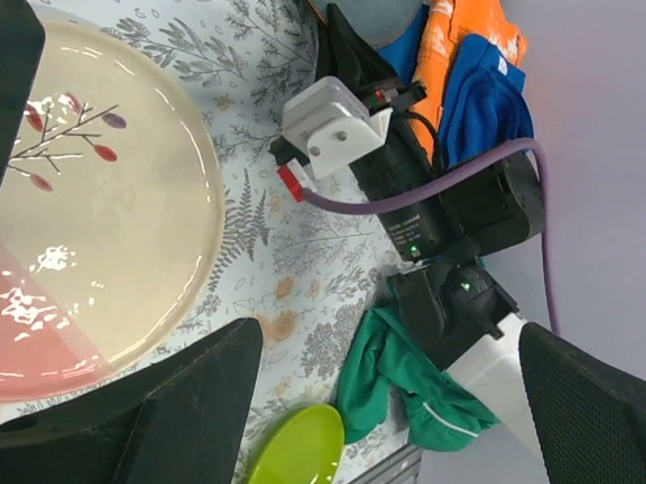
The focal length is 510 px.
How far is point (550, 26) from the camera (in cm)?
71.8
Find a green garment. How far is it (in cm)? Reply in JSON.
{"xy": [448, 416], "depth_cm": 71.2}
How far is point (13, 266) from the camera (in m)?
0.273
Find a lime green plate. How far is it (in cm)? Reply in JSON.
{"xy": [294, 471], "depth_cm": 54.3}
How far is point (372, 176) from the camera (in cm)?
37.7
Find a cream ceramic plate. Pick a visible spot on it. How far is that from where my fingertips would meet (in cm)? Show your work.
Where the fingertips would meet: at (385, 330), depth ≈ 14.9 cm
Cream ceramic plate: at (103, 240), depth ≈ 31.2 cm
Ahead = object depth − fingertip depth = 31.2 − 14.9 = 16.3 cm
Right of the fingertips ≈ -17.5 cm
Down from the fingertips ≈ -3.5 cm
Total distance = √(ahead² + right² + down²) = √(16.3² + (-17.5)² + (-3.5)²) = 24.2 cm
